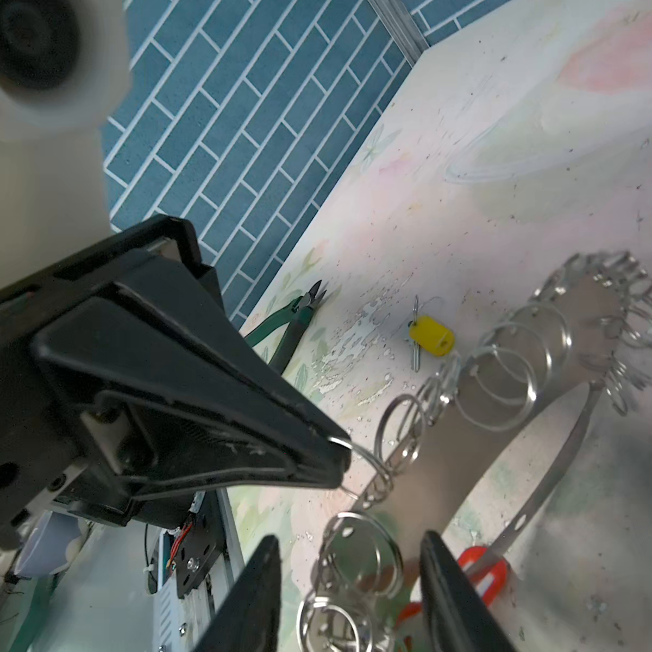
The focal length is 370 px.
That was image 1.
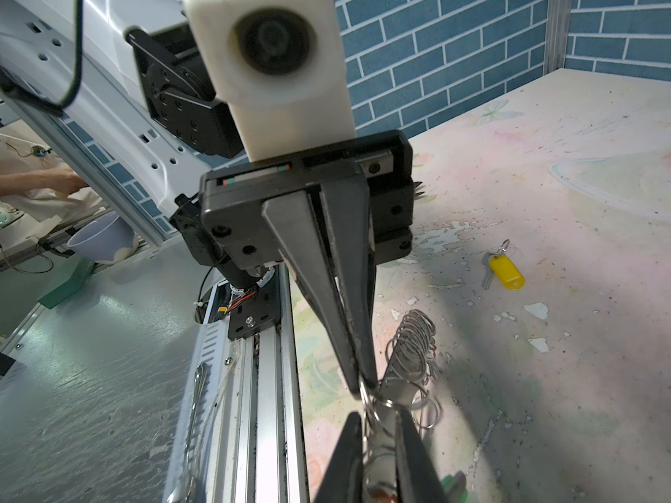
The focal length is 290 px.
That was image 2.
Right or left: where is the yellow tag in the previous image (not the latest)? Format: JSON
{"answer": "right"}
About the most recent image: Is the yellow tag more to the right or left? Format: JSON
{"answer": "right"}
